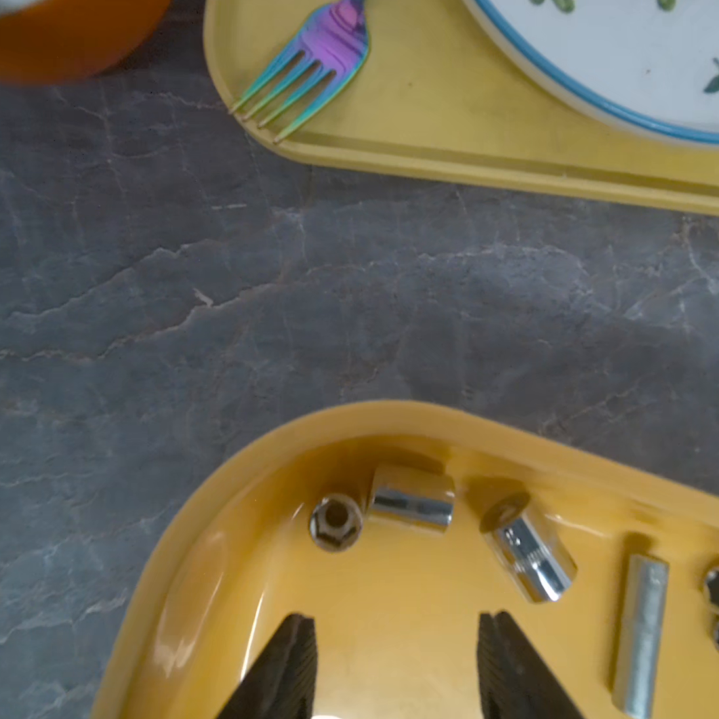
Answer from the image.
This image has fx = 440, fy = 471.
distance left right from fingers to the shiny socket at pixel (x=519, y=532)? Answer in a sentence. The lateral offset of the shiny socket at pixel (x=519, y=532) from the gripper fingertips is 3.7 centimeters right.
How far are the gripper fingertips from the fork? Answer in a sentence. The gap between the jaw tips and the fork is about 16.6 centimeters.
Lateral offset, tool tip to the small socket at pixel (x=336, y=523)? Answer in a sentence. Taken left-right from the claw, the small socket at pixel (x=336, y=523) is located 1.7 centimeters left.
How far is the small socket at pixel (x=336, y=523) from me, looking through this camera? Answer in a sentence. From where the picture was taken, the small socket at pixel (x=336, y=523) is about 12.6 centimeters away.
